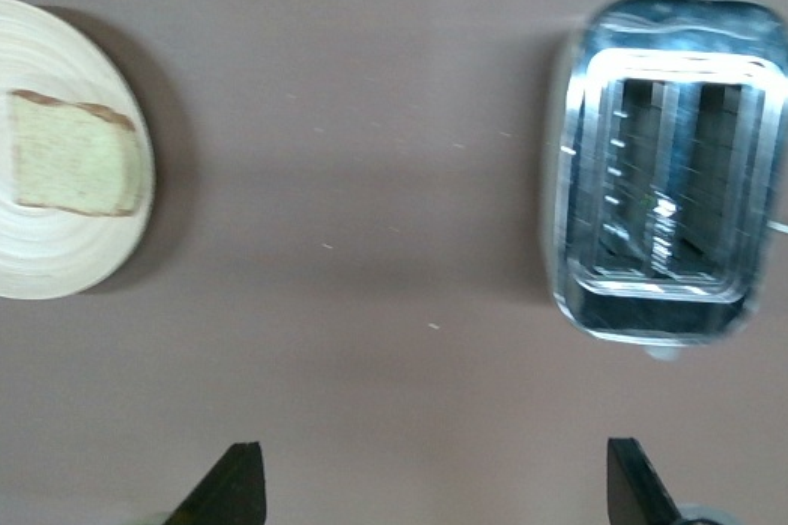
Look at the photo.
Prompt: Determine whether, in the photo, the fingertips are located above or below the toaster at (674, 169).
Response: below

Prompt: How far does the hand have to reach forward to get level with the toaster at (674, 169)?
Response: roughly 251 millimetres

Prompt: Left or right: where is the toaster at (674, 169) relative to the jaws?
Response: right

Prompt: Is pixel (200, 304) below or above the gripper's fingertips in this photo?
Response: above

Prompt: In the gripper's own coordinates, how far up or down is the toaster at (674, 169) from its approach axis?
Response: up 79 millimetres

